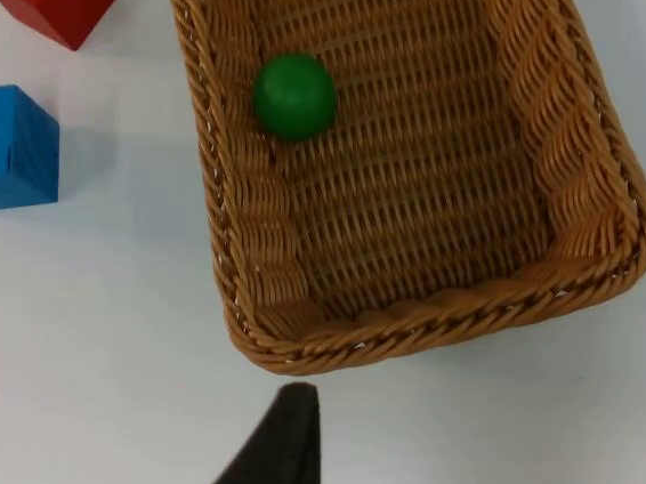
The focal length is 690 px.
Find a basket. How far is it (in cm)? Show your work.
Position in the image: (231, 212)
Endpoints: (202, 168), (608, 97)
Apparent span = sqrt((608 - 202)**2 + (168 - 97)**2) = 412 px
Physical span ~ 18.8 cm
Depth = focal length * physical span / apparent span = 690 * 18.8 / 412 = 31.5 cm
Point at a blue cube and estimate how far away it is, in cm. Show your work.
Position in the image: (18, 147)
Endpoints: (22, 90), (22, 206)
Apparent span = 206 - 90 = 116 px
Physical span ~ 6.3 cm
Depth = focal length * physical span / apparent span = 690 * 6.3 / 116 = 37.5 cm
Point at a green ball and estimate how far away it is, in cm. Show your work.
Position in the image: (295, 97)
Endpoints: (295, 53), (295, 140)
Apparent span = 140 - 53 = 87 px
Physical span ~ 4.4 cm
Depth = focal length * physical span / apparent span = 690 * 4.4 / 87 = 34.9 cm
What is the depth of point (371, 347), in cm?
29.3
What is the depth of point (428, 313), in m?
0.298
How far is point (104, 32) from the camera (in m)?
0.423
